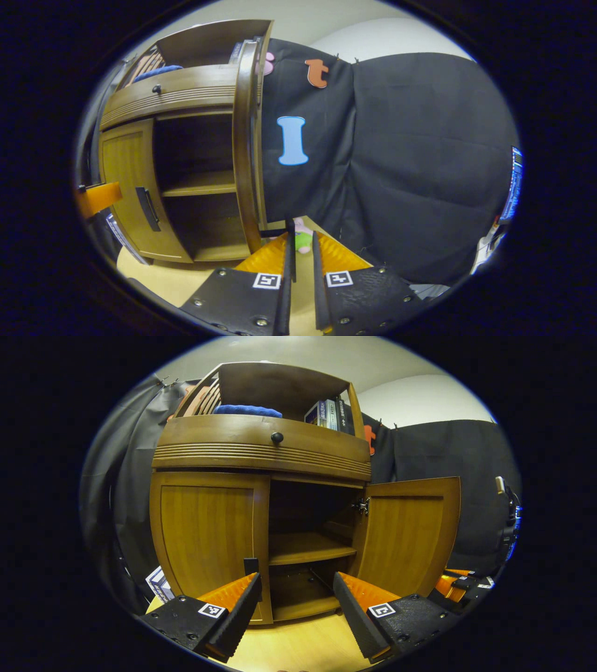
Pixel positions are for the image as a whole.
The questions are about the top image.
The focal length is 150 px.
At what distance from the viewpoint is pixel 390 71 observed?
598mm

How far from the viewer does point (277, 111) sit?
742 millimetres

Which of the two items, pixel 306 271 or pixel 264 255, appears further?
pixel 306 271

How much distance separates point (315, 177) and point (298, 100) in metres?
0.542

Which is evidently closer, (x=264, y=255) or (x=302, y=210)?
(x=264, y=255)

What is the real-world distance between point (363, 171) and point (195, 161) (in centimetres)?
94.1

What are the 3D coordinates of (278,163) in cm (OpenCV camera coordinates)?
(-11.8, -4.6, 80.2)

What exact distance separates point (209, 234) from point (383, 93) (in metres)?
1.247

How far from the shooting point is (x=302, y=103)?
2.650ft

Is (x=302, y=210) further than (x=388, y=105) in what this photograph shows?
Yes

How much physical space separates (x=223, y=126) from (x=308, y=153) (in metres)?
0.501

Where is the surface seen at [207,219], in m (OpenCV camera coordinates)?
(-0.452, 0.266, 0.590)

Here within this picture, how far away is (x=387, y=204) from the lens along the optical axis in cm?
75.0

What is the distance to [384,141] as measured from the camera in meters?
0.753

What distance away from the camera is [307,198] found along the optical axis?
0.948 m

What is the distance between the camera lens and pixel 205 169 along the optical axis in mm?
549

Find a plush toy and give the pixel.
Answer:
[302, 239]

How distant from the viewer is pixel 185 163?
501 millimetres
